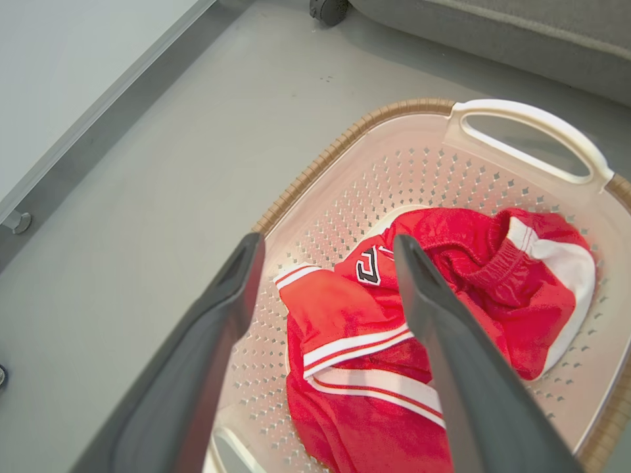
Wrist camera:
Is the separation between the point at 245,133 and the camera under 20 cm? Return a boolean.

False

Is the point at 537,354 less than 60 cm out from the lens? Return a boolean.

True

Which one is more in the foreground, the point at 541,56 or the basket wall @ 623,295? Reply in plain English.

The basket wall @ 623,295 is nearer.

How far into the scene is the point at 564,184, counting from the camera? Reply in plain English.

22.1 cm.

